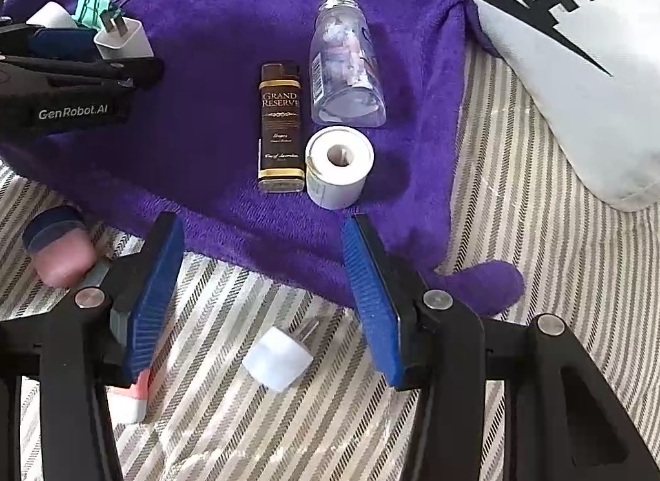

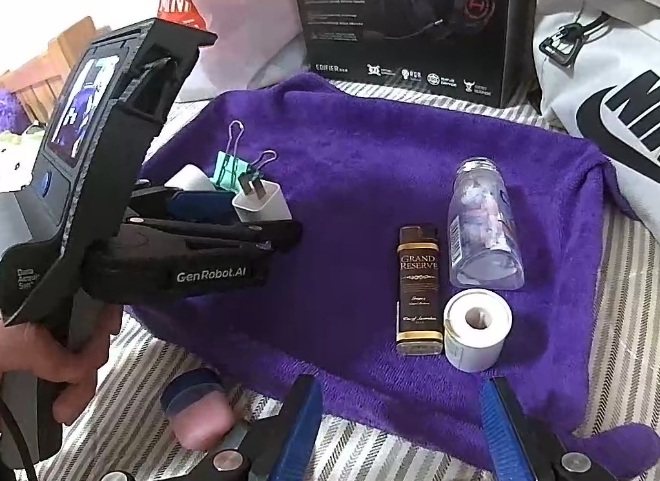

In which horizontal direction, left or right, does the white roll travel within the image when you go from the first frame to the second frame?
Right.
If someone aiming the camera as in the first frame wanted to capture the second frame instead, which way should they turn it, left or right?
Left.
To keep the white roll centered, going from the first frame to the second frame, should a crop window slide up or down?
Down.
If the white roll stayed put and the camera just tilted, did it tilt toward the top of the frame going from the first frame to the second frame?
Yes.
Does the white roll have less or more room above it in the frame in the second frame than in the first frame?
More.
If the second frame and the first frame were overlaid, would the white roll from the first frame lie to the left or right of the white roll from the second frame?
Left.
